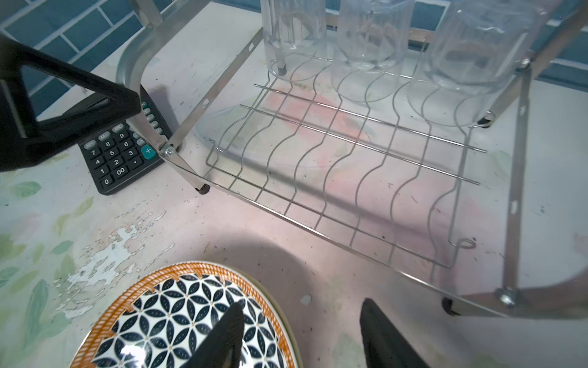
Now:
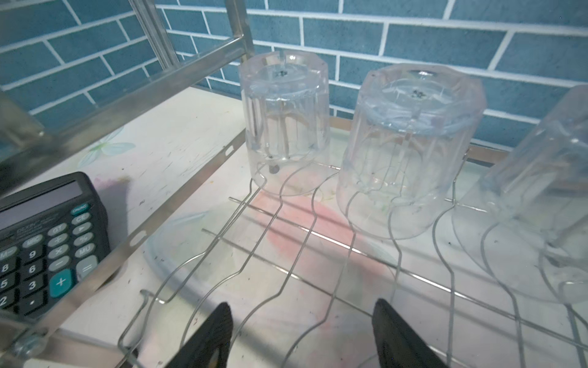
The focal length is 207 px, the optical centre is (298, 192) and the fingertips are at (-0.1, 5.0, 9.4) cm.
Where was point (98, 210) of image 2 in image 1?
[154, 107]
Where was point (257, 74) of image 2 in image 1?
out of view
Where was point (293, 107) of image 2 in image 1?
[299, 6]
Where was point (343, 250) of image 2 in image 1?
[332, 111]
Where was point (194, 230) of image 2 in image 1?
[226, 119]
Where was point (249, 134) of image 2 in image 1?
[267, 29]
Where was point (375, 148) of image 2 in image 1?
[355, 35]
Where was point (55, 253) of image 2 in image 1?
[136, 134]
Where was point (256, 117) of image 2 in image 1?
[272, 14]
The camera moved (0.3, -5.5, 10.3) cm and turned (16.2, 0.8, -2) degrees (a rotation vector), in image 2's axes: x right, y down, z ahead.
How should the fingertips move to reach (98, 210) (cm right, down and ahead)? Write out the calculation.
In image 1: (154, 107)
Lens distortion: small
Corrected for the turn = (154, 107) rotated by (-16.2, -0.8, 2) degrees = (162, 165)
Shift in x = 162 - 98 = 64 px
Pixels from centre = 162 - 298 = -136 px
Depth = (focal length * move right - pixels from centre * move ahead) / shift = (207 * 0.3 - (-136) * 10.3) / 64 = (62.1 - (-1400.8)) / 64 = 1462.9 / 64 = 22.9 cm
Right of the camera: about -22.2 cm
Down from the camera: about 1.8 cm
From the fingertips = (right, down, depth) - fingertips = (-22.2, 1.8, 22.9) - (-0.1, 5.0, 9.4) = (-22.1, -3.2, 13.5) cm
Between the fingers? no
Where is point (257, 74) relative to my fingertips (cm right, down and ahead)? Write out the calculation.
In image 1: out of view, so can't triangulate
Estimated depth: about 16.4 cm
Right of the camera: about -3.3 cm
Down from the camera: about -8.8 cm
From the fingertips = (right, down, depth) - fingertips = (-3.3, -8.8, 16.4) - (-0.1, 5.0, 9.4) = (-3.2, -13.8, 7.0) cm
Between the fingers? no
